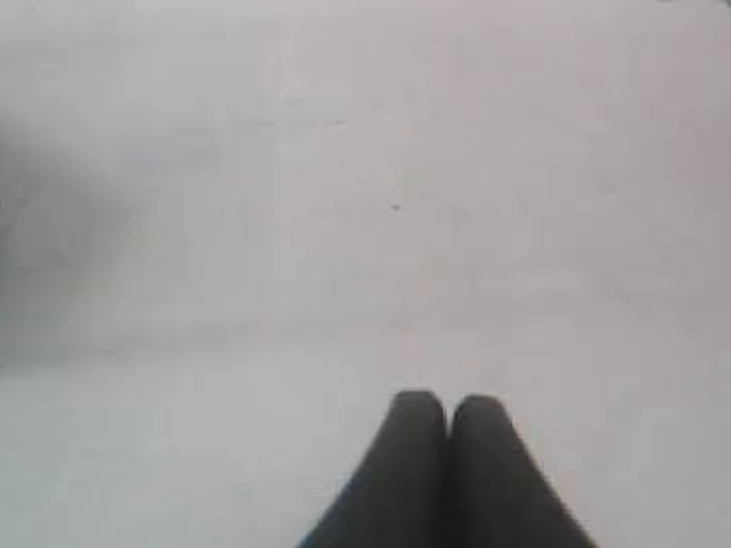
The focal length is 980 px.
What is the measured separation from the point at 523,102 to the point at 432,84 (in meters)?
0.052

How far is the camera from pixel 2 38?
0.592 m

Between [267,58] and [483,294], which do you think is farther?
[267,58]

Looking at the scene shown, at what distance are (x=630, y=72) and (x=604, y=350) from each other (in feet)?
0.712

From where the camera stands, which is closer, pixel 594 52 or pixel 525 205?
pixel 525 205

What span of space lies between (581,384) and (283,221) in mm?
154

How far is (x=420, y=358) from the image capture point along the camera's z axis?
0.349 meters

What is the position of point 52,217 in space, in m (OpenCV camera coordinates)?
(-0.135, -0.025, 0.440)

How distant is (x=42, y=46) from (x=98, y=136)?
0.121 m

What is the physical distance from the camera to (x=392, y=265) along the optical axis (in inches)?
15.45

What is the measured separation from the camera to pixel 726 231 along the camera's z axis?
0.392 meters

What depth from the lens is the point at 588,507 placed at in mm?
293

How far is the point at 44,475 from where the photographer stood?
324mm

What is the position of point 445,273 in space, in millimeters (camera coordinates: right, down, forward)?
(32, 0, 386)

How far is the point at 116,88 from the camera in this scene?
1.750 ft

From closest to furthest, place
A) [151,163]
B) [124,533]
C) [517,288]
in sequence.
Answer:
[124,533]
[517,288]
[151,163]

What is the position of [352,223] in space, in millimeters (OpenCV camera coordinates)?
(-5, -22, 418)

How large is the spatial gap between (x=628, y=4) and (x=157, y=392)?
38.1cm

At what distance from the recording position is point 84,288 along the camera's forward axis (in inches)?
15.65

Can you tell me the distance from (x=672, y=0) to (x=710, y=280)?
0.893ft

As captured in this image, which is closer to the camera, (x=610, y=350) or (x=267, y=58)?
(x=610, y=350)

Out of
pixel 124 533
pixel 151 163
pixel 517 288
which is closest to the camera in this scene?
pixel 124 533

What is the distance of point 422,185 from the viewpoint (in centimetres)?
43.6
